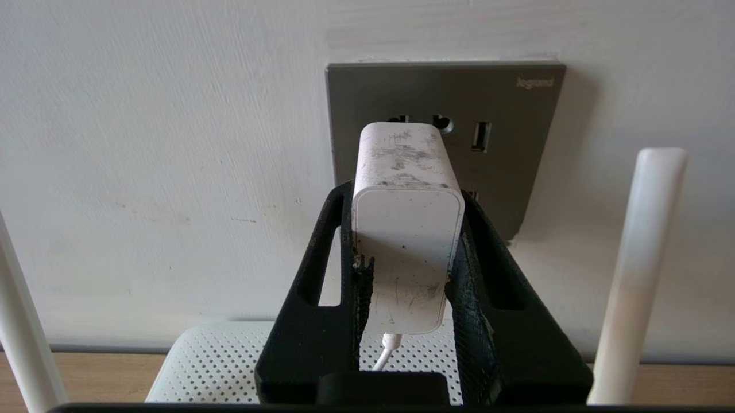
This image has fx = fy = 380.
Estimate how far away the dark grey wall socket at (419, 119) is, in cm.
15.3
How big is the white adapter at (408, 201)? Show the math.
Real size ≈ 7.0 cm
Edge pixels: (408, 123), (408, 333)
Size in the image = 333 - 123 = 210 px
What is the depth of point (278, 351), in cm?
7.0
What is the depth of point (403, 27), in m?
0.14
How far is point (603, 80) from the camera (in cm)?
15.2
